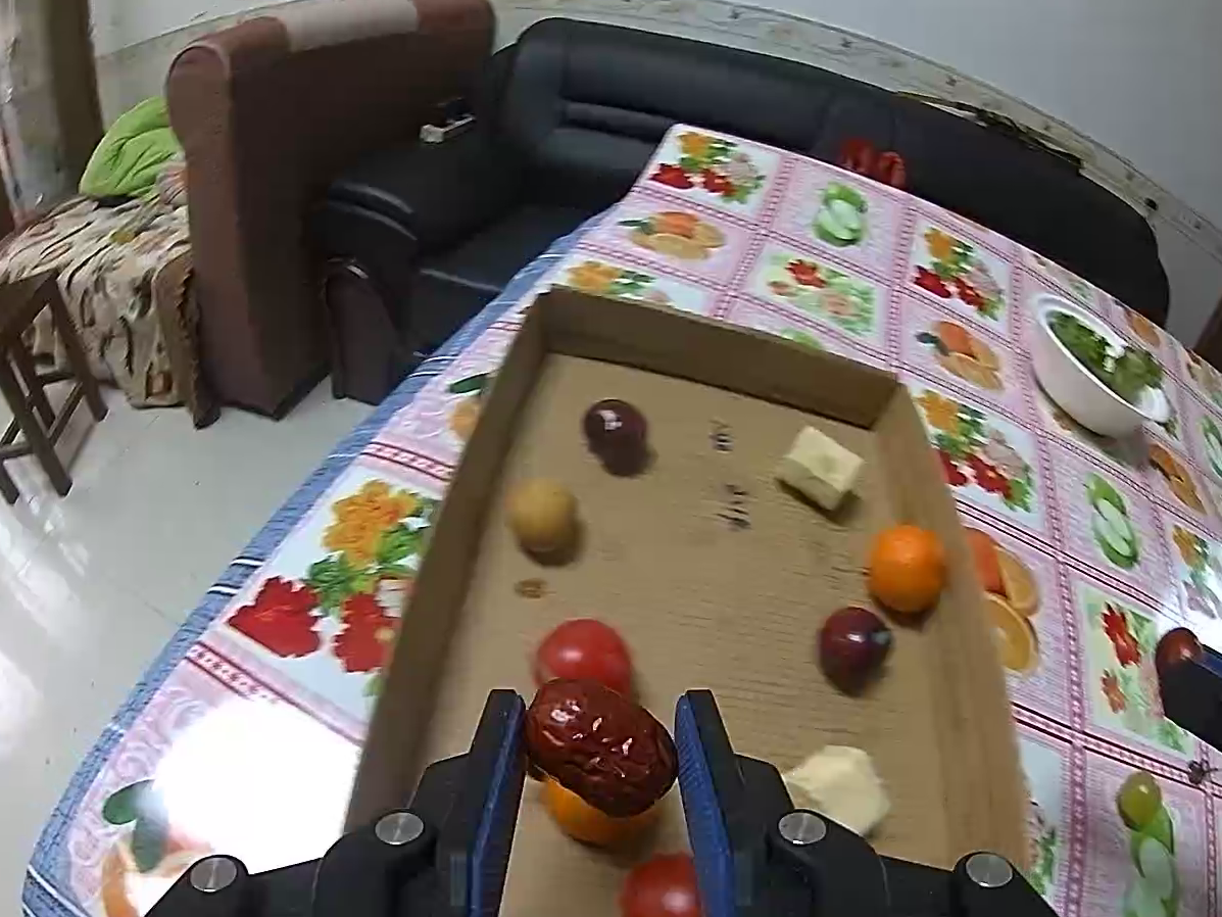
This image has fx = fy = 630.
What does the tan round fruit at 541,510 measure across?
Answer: roughly 0.026m
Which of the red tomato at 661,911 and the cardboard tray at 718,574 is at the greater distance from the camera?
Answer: It's the cardboard tray.
